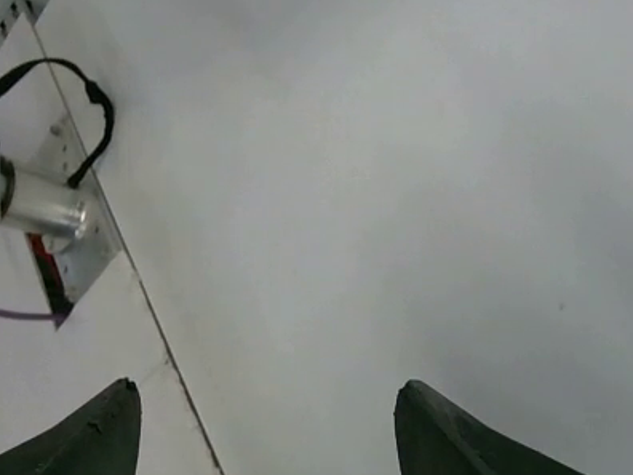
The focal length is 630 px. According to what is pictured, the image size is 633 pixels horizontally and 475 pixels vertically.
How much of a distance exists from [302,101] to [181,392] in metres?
0.251

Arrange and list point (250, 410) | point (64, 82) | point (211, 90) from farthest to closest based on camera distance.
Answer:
point (64, 82)
point (211, 90)
point (250, 410)

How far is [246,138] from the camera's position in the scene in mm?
519

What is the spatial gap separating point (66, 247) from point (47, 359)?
0.385ft

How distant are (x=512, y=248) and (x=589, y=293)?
50mm

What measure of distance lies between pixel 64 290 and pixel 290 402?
30.9cm

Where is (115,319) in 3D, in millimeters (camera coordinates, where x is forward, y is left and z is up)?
(570, 186, -76)

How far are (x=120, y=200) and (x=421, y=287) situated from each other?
334 mm

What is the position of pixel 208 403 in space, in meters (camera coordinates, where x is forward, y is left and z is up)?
(0.487, 0.086, -0.132)

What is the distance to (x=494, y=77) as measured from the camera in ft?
1.318

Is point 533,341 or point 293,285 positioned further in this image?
point 293,285

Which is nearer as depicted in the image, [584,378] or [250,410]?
[584,378]

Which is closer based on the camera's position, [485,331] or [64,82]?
[485,331]

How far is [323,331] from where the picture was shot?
438 millimetres

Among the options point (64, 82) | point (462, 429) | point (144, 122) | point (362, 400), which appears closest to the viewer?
point (462, 429)

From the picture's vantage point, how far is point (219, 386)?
0.484 m

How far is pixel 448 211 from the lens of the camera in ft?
1.315

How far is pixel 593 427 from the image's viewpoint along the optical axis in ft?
1.070

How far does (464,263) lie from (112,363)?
1.120 feet

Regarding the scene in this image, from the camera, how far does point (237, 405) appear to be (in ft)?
1.541

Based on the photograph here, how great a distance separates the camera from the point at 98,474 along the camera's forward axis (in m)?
0.106

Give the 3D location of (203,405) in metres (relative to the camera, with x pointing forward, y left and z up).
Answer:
(0.490, 0.090, -0.135)

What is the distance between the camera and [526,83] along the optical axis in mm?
389
